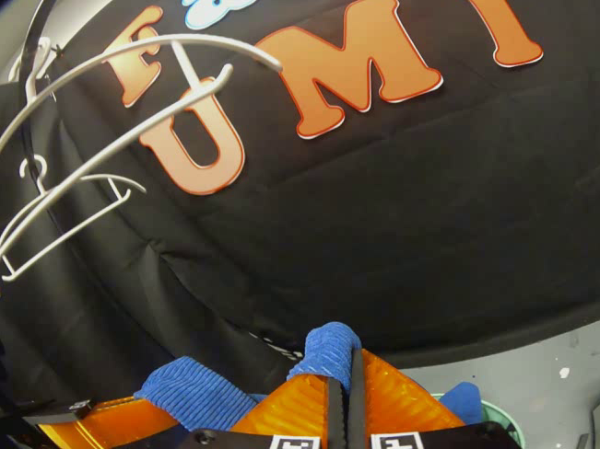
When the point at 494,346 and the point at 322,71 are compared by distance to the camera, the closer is the point at 322,71.
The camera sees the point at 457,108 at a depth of 576mm.
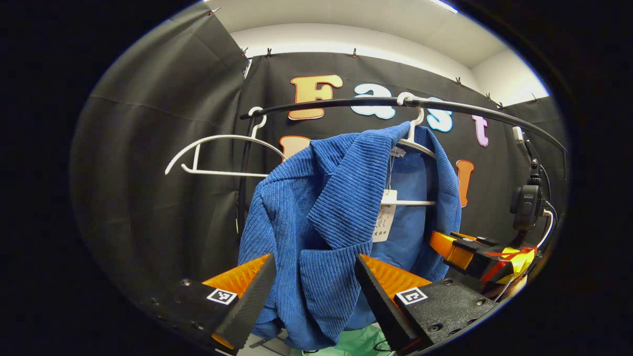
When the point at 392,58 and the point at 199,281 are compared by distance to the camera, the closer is the point at 199,281.
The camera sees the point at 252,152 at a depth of 820mm.
